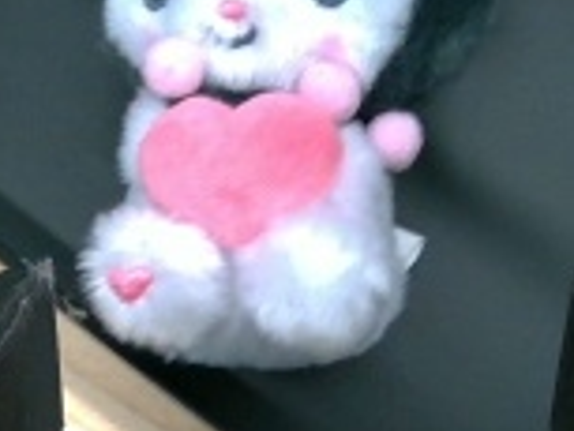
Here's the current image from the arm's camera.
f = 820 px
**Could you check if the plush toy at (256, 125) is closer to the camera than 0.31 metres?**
Yes

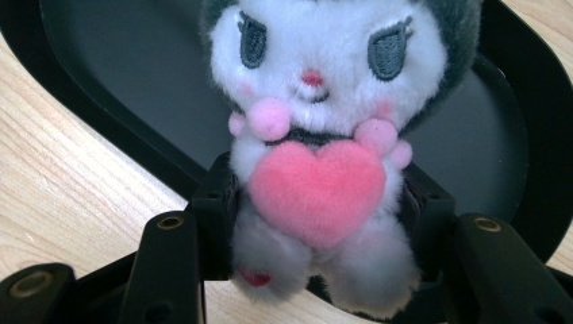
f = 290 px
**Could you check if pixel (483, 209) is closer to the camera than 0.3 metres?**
Yes

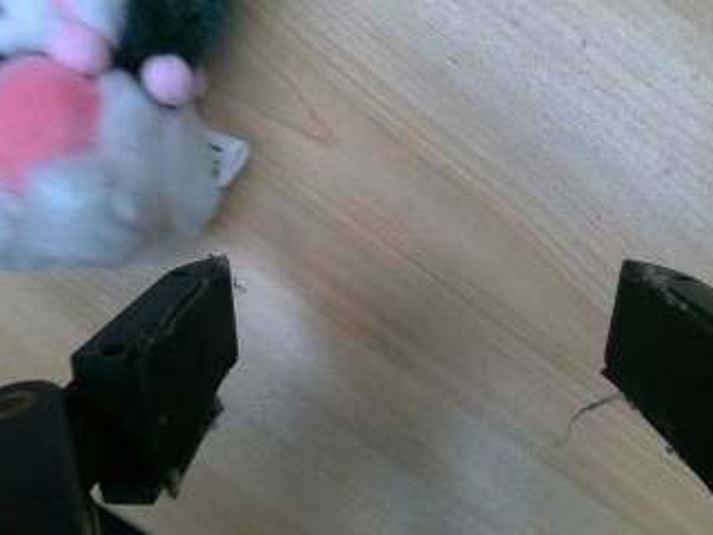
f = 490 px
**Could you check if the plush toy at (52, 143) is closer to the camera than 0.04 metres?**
No

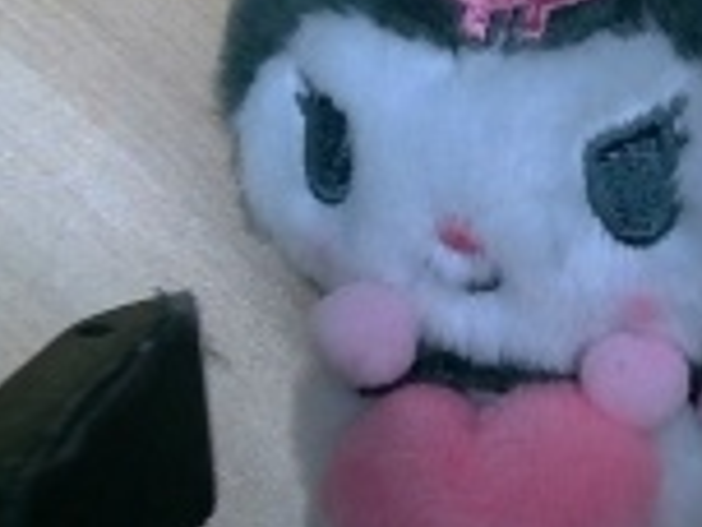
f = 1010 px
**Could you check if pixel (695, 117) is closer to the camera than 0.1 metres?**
Yes

